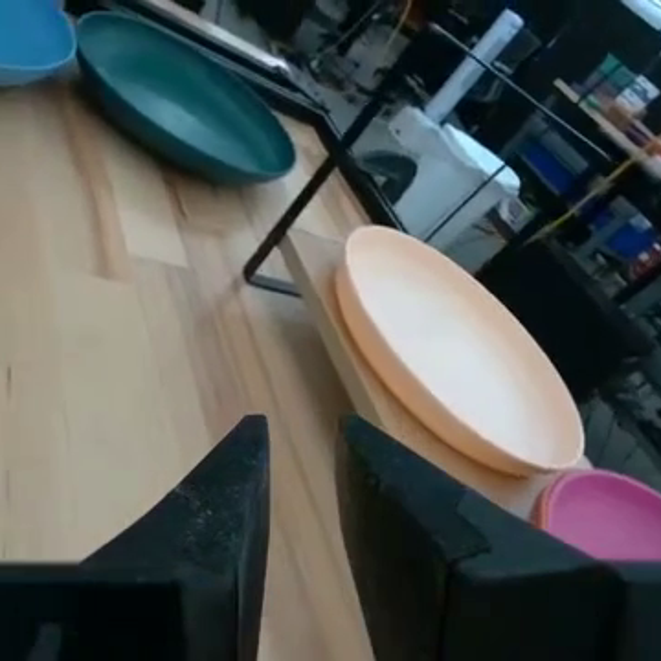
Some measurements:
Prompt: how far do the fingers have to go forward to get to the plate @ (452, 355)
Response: 0.244 meters.

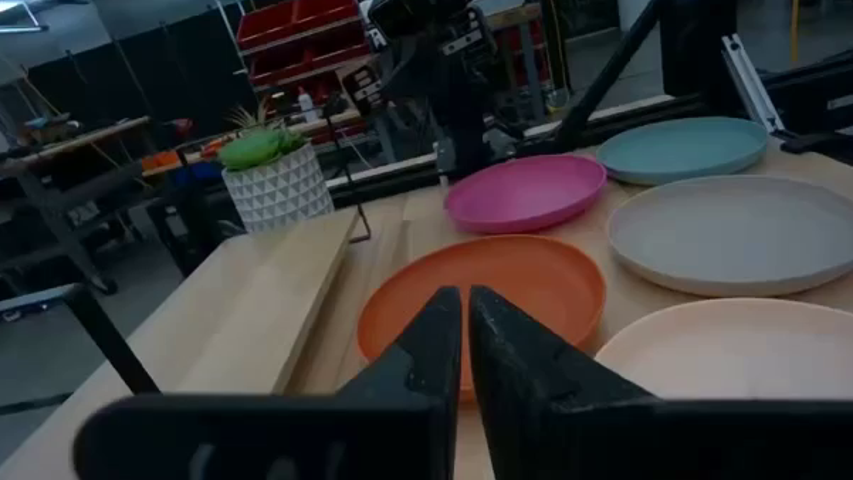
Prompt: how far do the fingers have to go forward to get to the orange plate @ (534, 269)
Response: 0.289 meters.

